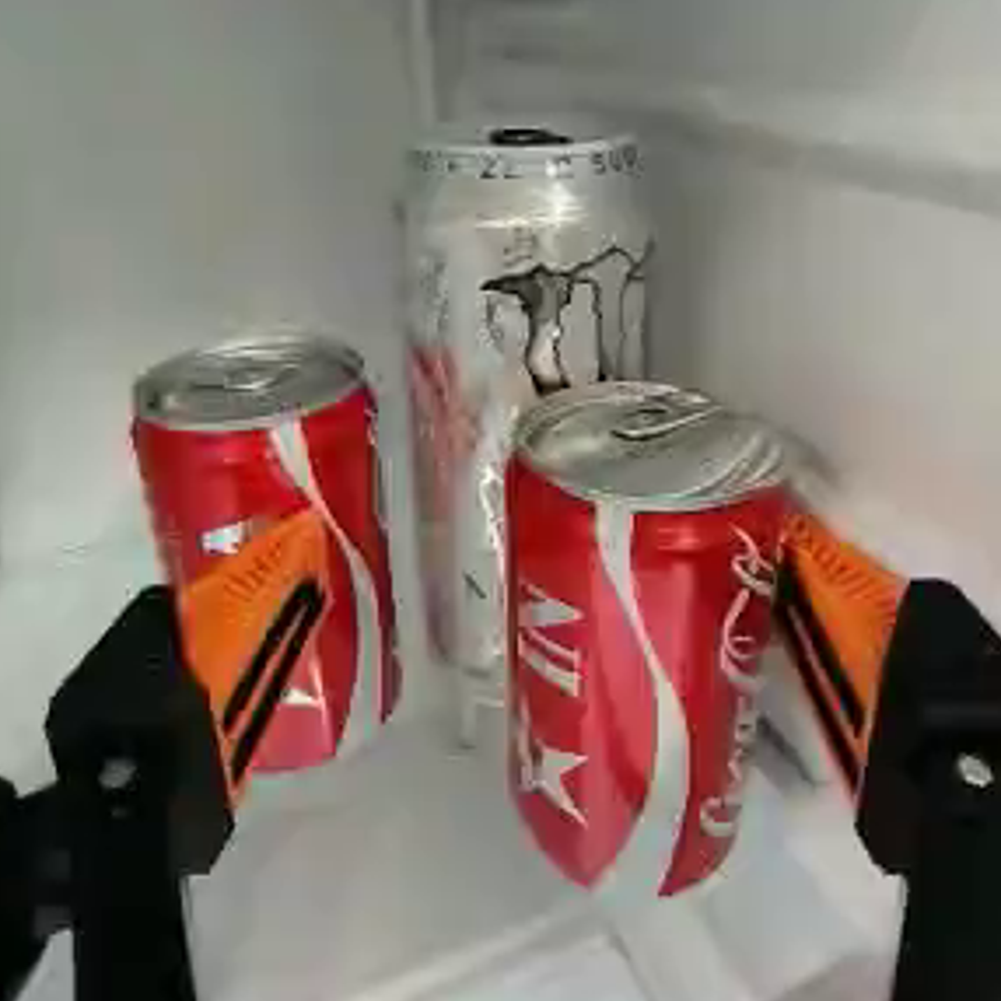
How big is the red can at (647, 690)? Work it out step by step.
Real span ≈ 10.5 cm
Edges: (647, 386), (647, 894)
Span in the image = 894 - 386 = 508 px
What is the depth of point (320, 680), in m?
0.21
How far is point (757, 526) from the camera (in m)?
0.15
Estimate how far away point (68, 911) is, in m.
0.11
